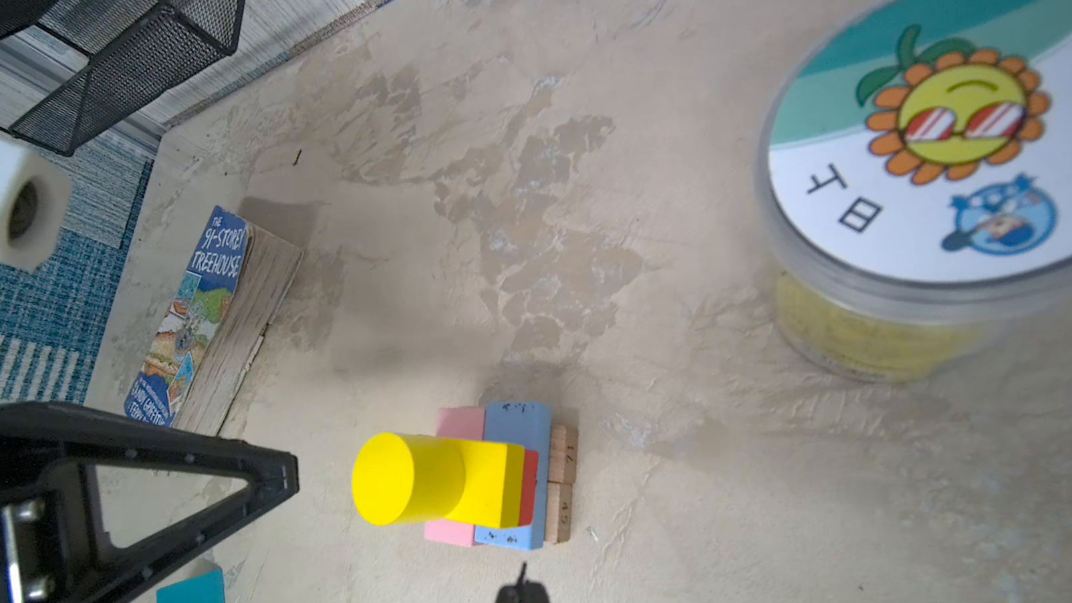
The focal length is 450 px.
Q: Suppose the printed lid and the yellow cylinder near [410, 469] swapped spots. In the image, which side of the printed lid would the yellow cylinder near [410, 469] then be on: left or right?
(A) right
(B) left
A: (A)
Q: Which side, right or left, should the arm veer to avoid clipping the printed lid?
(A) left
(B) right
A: (A)
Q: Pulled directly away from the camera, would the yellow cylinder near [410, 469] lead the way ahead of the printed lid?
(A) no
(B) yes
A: (B)
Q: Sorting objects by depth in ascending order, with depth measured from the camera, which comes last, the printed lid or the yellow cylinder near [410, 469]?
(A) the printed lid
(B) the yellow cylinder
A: (B)
